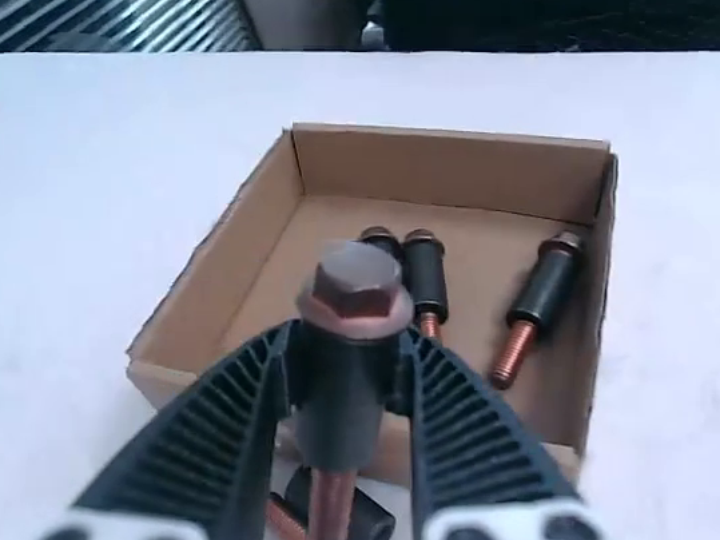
The distance between the lens and the box near column 214, row 289 is 26cm.
The photo places the spot at column 32, row 60 at a depth of 60cm.
Between the spot at column 433, row 289 and the spot at column 388, row 357, the one lying at greater depth is the spot at column 433, row 289.
Of the pair the spot at column 380, row 210 and the spot at column 496, row 159, the one farther out is the spot at column 380, row 210.
Going straight from the spot at column 380, row 210 to the box near column 214, row 289 covers 10cm.
The depth of the spot at column 589, row 155 is 26cm.
